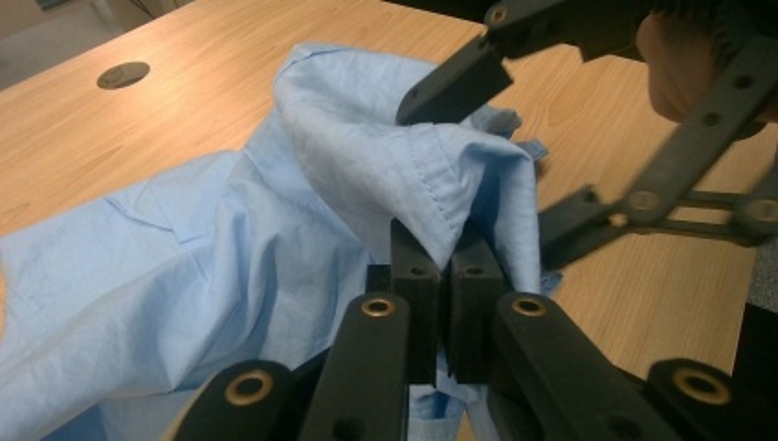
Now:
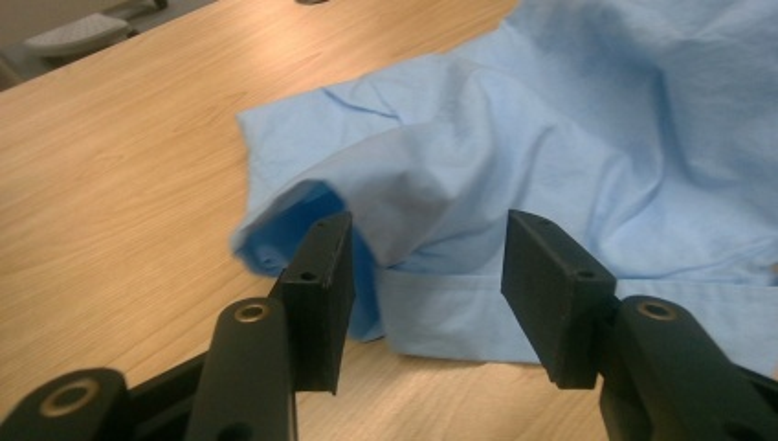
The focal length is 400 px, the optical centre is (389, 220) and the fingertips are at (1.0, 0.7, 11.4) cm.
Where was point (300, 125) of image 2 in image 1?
[75, 248]
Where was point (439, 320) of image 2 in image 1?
out of view
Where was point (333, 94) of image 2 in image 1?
[116, 204]
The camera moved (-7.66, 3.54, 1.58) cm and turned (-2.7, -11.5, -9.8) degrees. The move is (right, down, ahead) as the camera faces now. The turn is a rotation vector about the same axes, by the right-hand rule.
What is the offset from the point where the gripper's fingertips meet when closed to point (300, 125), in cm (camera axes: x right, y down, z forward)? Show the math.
In image 1: (75, 248)
Lens distortion: small
Without the rotation = (75, 248) rotated by (2.7, 11.5, 9.8) degrees = (189, 186)
Shift in x = 189 - 300 = -111 px
Pixels from centre = 189 - 389 = -200 px
Depth = (focal length · move right - pixels from centre · move ahead) / shift = (400 · (-7.66) - (-200) · 1.58) / (-111) = (-3064 - (-316)) / (-111) = -2748 / (-111) = 24.8 cm
Right of the camera = (x - centre x) · depth / focal length = (300 - 389) · 24.8 / 400 = -5.5 cm
Down from the camera = (y - centre y) · depth / focal length = (125 - 220) · 24.8 / 400 = -5.9 cm
Offset = (right, down, depth) - fingertips = (-5.5, -5.9, 24.8) - (1.0, 0.7, 11.4) = (-6.5, -6.6, 13.4) cm
Between the fingers? no
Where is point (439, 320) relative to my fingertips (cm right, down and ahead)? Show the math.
In image 1: out of view, so can't triangulate
Depth by eye ≈ 16.5 cm
Right of the camera = (x - centre x) · depth / focal length = (439 - 389) · 16.5 / 400 = 2.1 cm
Down from the camera = (y - centre y) · depth / focal length = (320 - 220) · 16.5 / 400 = 4.1 cm
Offset = (right, down, depth) - fingertips = (2.1, 4.1, 16.5) - (1.0, 0.7, 11.4) = (1.1, 3.4, 5.1) cm
Between the fingers? no
